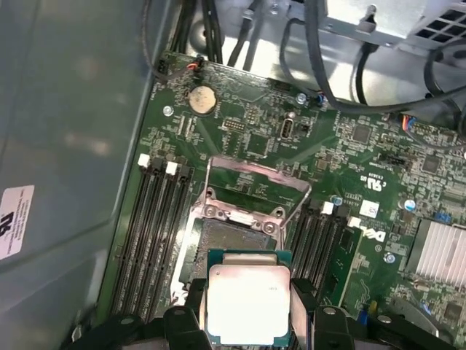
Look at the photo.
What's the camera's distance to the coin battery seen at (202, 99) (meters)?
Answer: 0.215 m.
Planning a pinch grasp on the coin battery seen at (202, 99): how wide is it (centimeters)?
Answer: 2.0 cm.
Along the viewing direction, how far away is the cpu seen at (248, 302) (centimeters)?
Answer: 15.1 cm.
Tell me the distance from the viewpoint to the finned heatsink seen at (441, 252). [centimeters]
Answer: 21.4 cm.
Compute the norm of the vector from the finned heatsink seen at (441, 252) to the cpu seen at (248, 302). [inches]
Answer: 6.4 in.
